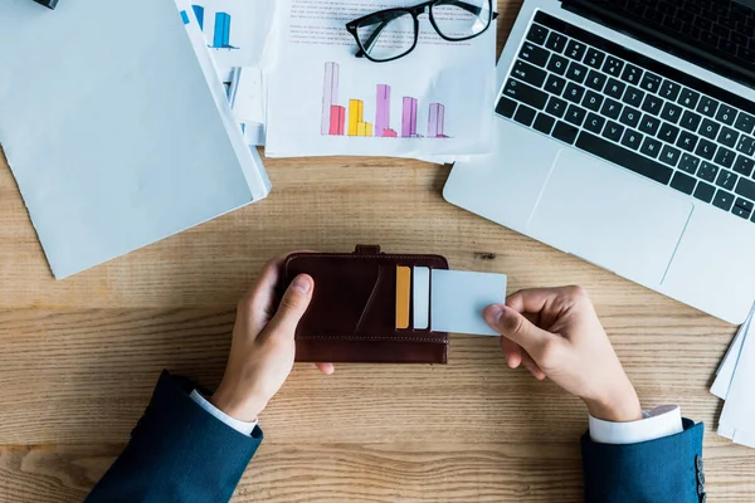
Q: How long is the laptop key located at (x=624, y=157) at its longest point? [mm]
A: approx. 92mm
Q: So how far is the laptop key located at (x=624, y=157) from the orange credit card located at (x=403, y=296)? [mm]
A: approx. 241mm
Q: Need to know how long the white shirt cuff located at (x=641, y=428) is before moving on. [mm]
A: approx. 83mm
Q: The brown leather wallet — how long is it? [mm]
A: approx. 159mm
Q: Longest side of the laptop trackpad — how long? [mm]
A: approx. 130mm
